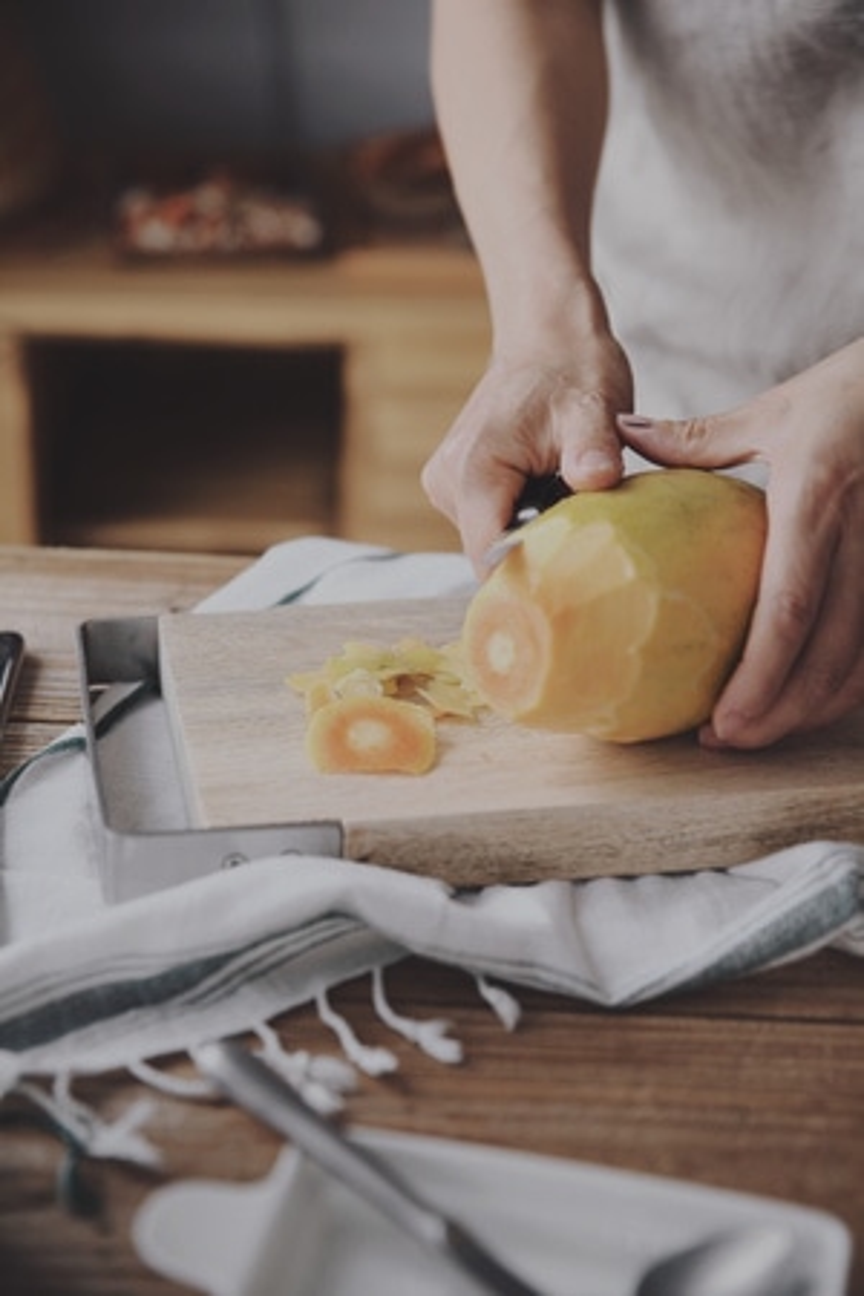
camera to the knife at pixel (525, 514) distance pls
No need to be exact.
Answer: Somewhere near 1.3 m.
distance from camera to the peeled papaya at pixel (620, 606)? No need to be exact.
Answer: Approximately 1.2 m.
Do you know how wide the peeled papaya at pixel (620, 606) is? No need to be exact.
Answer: Just about 0.1 m.
